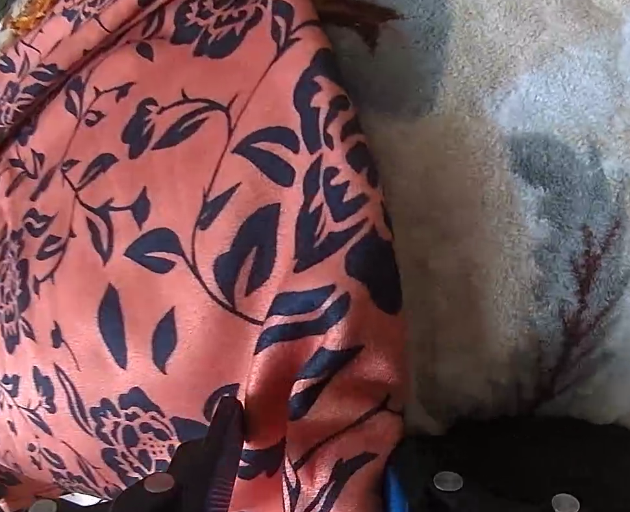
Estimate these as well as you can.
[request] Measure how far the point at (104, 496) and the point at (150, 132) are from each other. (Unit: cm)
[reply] 19.2 centimeters
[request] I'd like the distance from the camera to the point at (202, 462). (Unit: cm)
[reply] 8.0 centimeters
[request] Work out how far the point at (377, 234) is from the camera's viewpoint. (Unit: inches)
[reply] 3.9 inches
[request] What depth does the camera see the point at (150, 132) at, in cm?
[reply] 14.8 centimeters
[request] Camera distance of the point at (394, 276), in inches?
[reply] 3.8 inches
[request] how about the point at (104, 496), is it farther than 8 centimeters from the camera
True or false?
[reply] True
